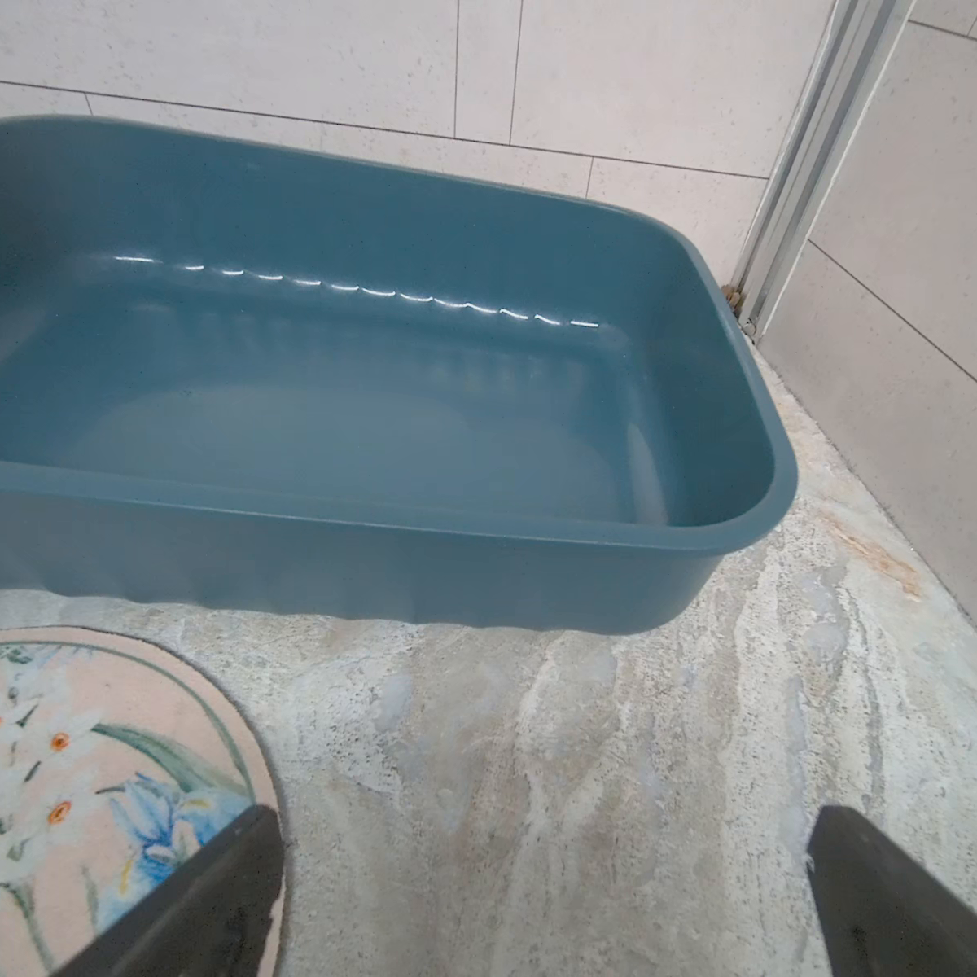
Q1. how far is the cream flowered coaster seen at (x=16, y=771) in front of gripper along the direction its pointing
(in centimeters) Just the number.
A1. 4.3

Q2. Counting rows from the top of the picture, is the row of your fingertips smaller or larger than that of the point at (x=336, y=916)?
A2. Smaller

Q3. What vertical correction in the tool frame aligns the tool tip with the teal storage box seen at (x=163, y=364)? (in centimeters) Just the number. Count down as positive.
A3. -2.7

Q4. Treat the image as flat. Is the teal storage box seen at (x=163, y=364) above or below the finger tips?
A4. Above

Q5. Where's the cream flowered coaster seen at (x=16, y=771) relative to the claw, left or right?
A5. left

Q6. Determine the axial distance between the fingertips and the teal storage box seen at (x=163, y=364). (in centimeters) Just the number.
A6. 20.9

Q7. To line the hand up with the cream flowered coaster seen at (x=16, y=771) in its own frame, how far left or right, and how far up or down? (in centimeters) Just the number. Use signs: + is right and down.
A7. [-15.0, 4.2]

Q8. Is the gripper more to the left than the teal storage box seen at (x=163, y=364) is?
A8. No

